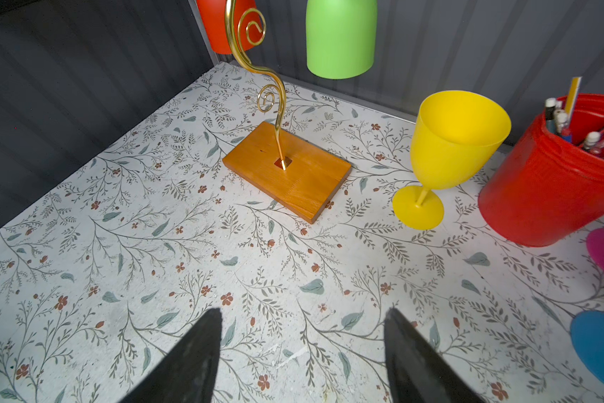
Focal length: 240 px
In the tool frame, the gold stem near (233, 40)'s up/down displacement from the approach line is 10.2 cm up.
Compared with the jaws, the gold stem near (233, 40) is off to the left.
To center on the red pencil cup near (552, 187), the arm must translate right.
Looking down the gripper's axis, the fingertips are behind the red pencil cup near (552, 187) by 16.1 cm.
Only counting the approach direction, the gold stem near (233, 40) is forward of the fingertip plane by 23.2 cm.
